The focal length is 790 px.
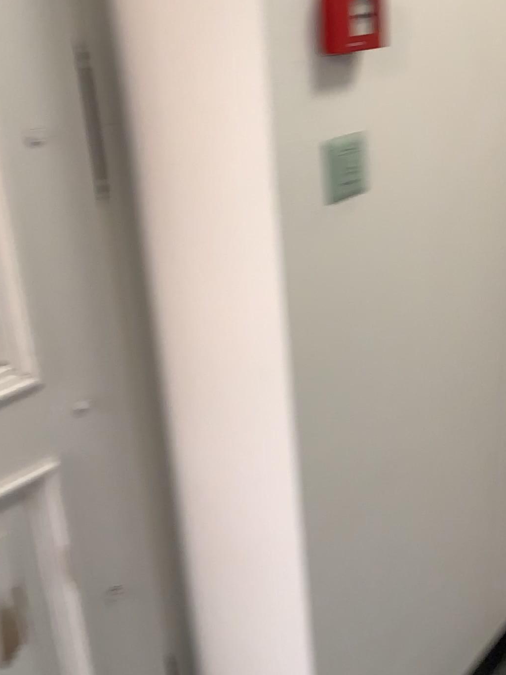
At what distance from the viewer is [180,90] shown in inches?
43.4

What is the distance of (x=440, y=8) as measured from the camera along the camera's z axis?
1171mm

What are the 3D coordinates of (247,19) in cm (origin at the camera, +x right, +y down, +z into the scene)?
(-1, -41, 99)

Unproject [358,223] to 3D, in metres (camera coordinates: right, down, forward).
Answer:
(0.15, -0.16, 1.13)

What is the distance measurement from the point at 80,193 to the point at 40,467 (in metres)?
0.40

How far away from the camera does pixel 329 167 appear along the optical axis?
1.06 m

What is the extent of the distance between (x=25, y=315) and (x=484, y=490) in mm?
995

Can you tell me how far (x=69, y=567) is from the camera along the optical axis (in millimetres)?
1253

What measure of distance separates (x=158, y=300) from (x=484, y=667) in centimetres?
120

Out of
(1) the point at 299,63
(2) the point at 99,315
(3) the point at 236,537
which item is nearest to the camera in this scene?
(1) the point at 299,63

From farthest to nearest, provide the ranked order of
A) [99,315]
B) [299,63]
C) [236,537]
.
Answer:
[236,537], [99,315], [299,63]

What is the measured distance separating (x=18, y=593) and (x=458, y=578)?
2.85 feet

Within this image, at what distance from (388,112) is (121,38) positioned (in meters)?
0.42

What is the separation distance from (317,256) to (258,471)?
399 mm

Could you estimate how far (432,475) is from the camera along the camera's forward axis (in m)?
1.44

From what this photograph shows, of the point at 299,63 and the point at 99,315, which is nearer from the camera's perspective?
the point at 299,63

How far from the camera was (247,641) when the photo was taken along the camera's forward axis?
1489 millimetres

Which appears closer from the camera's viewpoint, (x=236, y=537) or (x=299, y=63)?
(x=299, y=63)

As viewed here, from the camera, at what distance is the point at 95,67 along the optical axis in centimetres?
108

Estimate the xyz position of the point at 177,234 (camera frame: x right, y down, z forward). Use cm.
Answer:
(-12, -16, 121)

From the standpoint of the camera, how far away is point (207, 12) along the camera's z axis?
1040mm

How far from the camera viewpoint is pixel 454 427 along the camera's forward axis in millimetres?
1474
